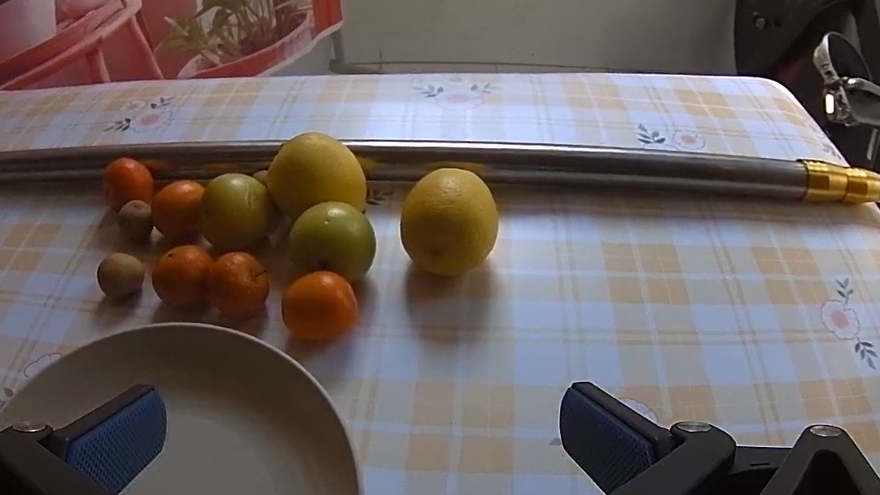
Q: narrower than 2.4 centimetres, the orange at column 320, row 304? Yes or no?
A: no
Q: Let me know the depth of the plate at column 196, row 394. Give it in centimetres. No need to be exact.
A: 29 centimetres
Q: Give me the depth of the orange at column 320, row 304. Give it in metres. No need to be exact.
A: 0.30 metres
